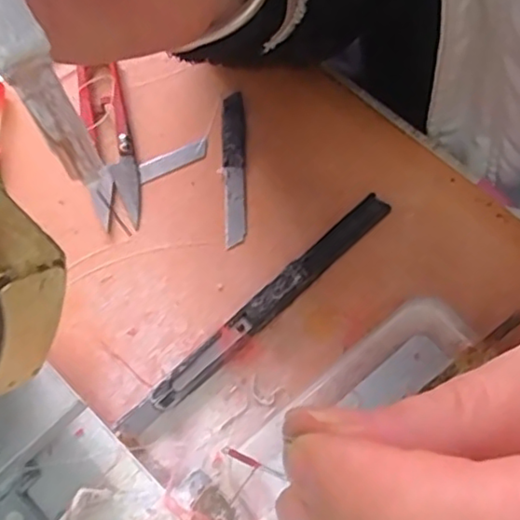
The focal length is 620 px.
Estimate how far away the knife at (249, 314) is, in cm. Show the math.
Opposite edges: (123, 435), (381, 200)
Physical size across the view ≈ 14.0 cm
Size in pixels = √((381 − 123)² + (435 − 200)²) = 349 px
Distance from the camera = focal length × physical size / size in pixels = 620 × 14.0 / 349 = 24.9 cm
